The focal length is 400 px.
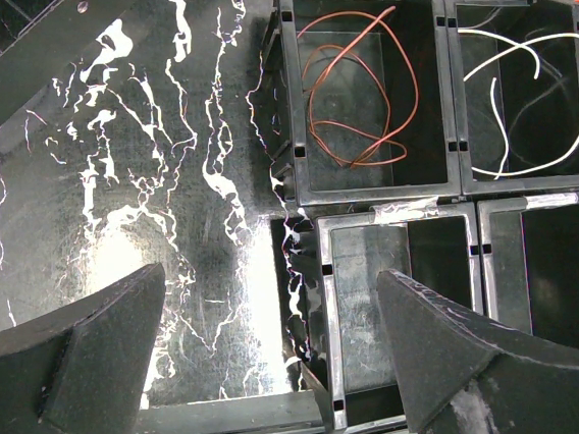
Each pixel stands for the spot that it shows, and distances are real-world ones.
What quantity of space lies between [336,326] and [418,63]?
20.4cm

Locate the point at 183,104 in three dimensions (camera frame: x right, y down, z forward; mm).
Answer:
(-85, -90, 318)

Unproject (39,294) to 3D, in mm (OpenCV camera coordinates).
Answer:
(-186, 58, 287)

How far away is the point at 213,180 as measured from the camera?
320 mm

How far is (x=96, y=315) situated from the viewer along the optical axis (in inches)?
3.51

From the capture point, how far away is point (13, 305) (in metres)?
0.282

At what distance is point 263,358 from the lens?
324 mm

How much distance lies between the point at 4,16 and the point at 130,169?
14.3cm

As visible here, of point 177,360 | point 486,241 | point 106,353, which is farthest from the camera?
point 177,360

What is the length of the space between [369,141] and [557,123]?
15.4cm

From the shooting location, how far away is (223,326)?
0.317m

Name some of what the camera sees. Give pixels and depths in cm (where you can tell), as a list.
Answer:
- orange cable (401, 91)
- bins (378, 197): 26.5 cm
- white cable (507, 148)

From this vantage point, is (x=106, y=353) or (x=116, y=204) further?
(x=116, y=204)

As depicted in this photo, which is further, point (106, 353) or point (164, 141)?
point (164, 141)

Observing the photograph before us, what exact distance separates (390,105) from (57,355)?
32.8cm

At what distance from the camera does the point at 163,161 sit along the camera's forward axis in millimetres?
312

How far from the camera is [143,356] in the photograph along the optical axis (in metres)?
0.120

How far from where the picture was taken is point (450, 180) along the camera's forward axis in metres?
0.280
